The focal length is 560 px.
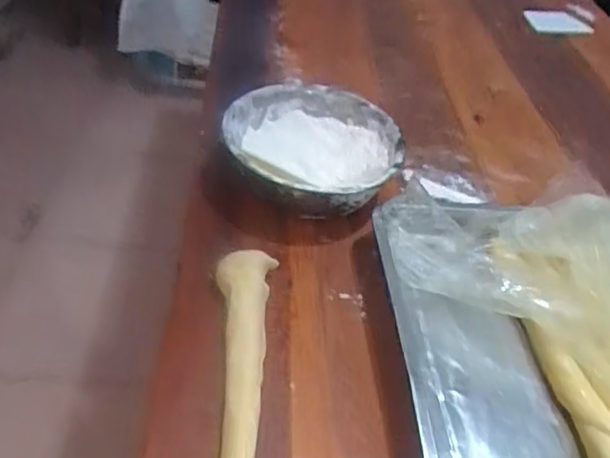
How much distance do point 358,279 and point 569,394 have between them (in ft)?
0.803

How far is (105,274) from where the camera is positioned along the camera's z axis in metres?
1.484

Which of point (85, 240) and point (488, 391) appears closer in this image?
point (488, 391)

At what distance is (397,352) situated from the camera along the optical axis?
0.564 m

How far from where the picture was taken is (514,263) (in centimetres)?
63.1

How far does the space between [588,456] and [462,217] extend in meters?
0.291

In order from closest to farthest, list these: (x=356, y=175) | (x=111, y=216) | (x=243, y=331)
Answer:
1. (x=243, y=331)
2. (x=356, y=175)
3. (x=111, y=216)

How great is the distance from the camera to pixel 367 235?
27.27 inches

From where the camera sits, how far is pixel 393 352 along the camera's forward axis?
1.859 ft

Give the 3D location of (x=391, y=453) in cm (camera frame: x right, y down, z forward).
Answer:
(7.5, 19.4, 48.1)

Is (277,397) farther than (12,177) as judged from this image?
No

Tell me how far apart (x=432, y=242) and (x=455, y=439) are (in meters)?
0.237

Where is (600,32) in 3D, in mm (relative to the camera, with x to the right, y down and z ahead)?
(645, -429, 1204)

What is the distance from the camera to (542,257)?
24.34 inches

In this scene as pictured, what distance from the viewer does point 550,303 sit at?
0.567 metres

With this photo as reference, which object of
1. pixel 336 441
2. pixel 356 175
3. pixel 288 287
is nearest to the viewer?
pixel 336 441

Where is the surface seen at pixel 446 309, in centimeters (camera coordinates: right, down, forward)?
(15.0, 8.6, 59.0)

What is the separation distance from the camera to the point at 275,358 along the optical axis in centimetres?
54.9

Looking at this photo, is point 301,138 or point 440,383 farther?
point 301,138

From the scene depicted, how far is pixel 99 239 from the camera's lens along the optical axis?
1.496 metres

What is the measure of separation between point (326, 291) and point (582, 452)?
288mm

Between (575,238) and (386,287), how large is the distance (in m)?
0.216

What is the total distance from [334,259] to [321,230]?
5.1 centimetres
